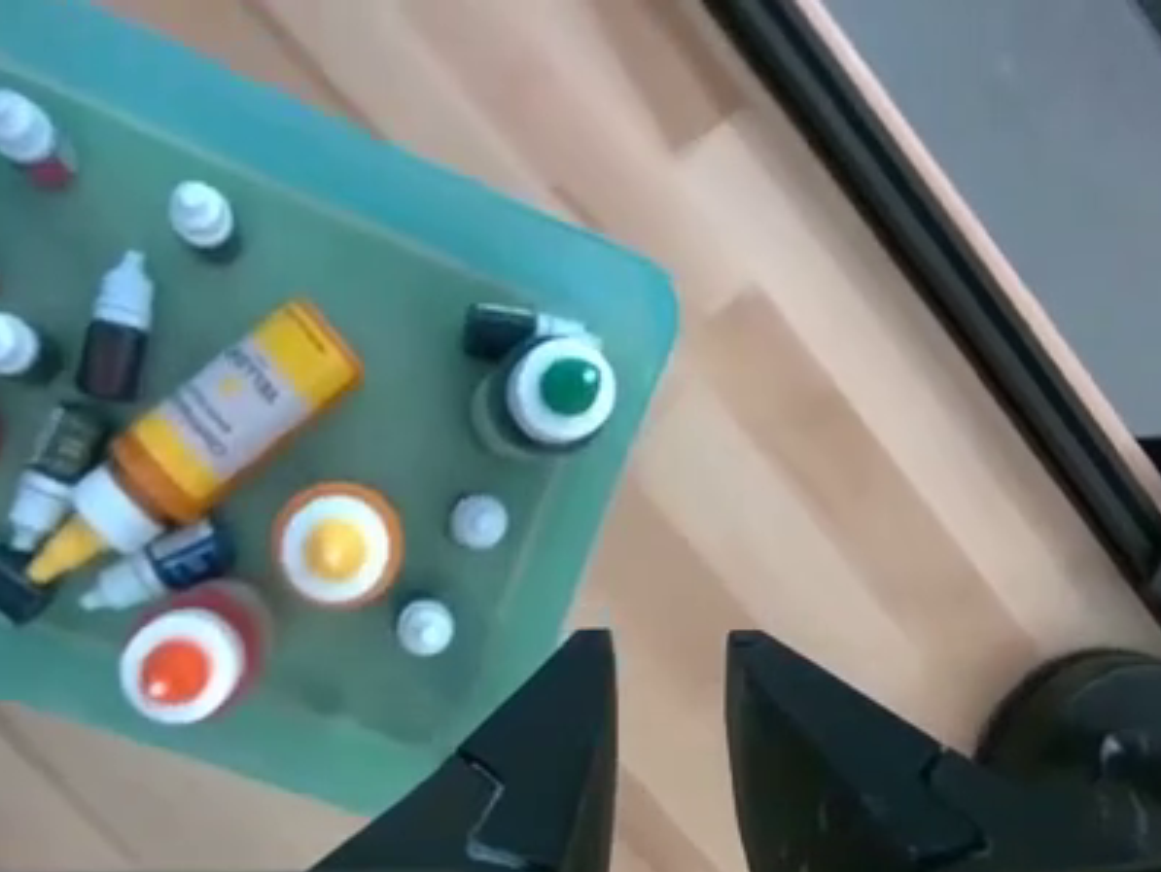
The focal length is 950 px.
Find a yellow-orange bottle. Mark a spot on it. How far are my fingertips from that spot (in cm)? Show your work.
Where the fingertips would meet: at (693, 683), depth ≈ 10.9 cm
Yellow-orange bottle: at (290, 368), depth ≈ 30.2 cm
Ahead = object depth - fingertip depth = 30.2 - 10.9 = 19.3 cm
Right of the fingertips ≈ -10.9 cm
Down from the fingertips ≈ -6.7 cm
Straight-line distance = √(ahead² + right² + down²) = √(19.3² + (-10.9)² + (-6.7)²) = 23.2 cm
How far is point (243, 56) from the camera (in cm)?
32.5
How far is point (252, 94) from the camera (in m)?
0.326
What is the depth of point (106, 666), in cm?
31.7
